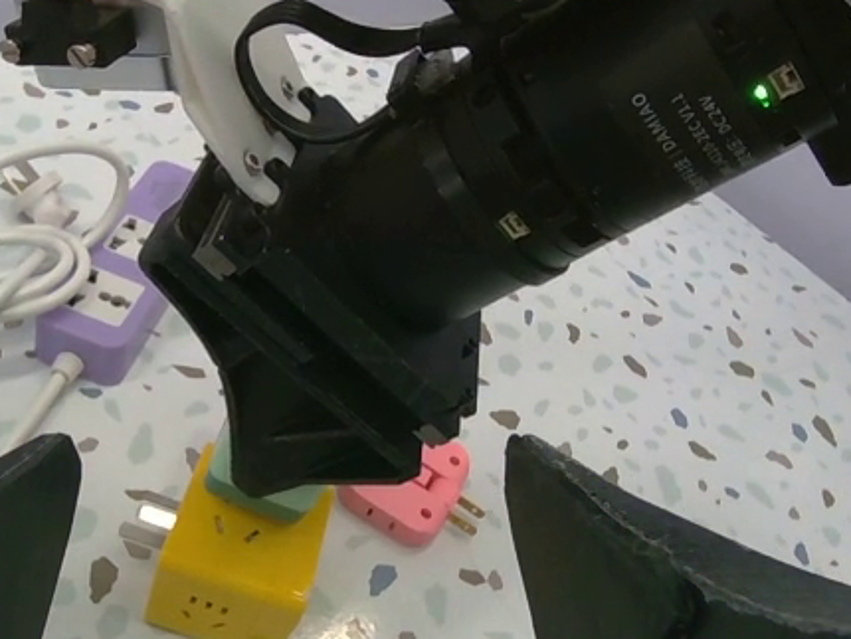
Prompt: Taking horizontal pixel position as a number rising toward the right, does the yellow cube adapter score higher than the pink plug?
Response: No.

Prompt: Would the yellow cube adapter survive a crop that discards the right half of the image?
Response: Yes.

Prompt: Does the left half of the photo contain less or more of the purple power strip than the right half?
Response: More.

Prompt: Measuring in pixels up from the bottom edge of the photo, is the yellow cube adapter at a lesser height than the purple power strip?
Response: Yes.

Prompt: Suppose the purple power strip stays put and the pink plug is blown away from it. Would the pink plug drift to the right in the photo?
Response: Yes.

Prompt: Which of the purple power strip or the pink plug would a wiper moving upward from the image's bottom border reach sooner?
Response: The pink plug.

